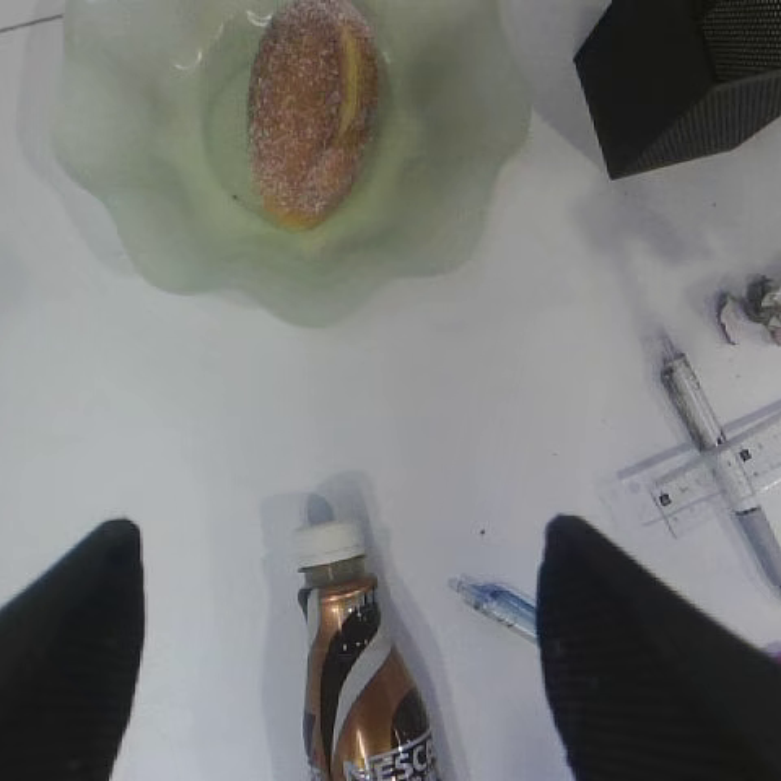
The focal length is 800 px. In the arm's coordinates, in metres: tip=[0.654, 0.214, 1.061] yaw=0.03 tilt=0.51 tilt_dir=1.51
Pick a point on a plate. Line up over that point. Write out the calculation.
Plate: pixel (197, 228)
Going straight down, the gripper lands at: (304, 503)
Gap right in the picture ≈ -0.056 m
Gap up in the picture ≈ 0.136 m
Picture right, in the arm's axes = (cos(yaw), sin(yaw)) = (cos(0.03), sin(0.03)) = (1.000, 0.030)
Picture up, in the arm's axes = (-sin(yaw), cos(yaw)) = (-0.030, 1.000)
Move = gap right · picture right + gap up · picture up = -0.056 · (1.000, 0.030) + 0.136 · (-0.030, 1.000) = (-0.060, 0.134) m
New position = tip + move = (0.654, 0.214) + (-0.060, 0.134) = (0.594, 0.348) m
Length of the move = √((-0.060)² + 0.134²) = 0.147 m
Lined up before moving (within 0.02 m)? 0.147 ≥ 0.02, so no
